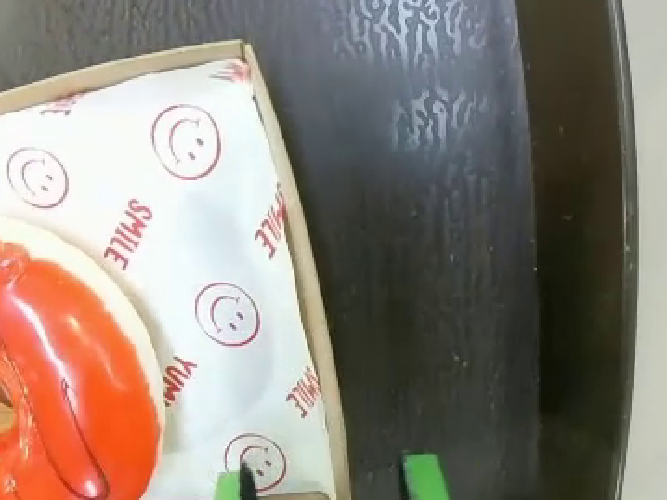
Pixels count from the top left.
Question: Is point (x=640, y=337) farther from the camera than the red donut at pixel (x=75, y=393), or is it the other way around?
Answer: point (x=640, y=337)

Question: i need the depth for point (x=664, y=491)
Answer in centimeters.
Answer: ~43.8 cm

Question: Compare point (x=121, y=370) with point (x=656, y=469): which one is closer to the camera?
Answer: point (x=121, y=370)

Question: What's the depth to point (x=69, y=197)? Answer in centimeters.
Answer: ~15.8 cm

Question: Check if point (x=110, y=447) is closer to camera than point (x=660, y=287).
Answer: yes

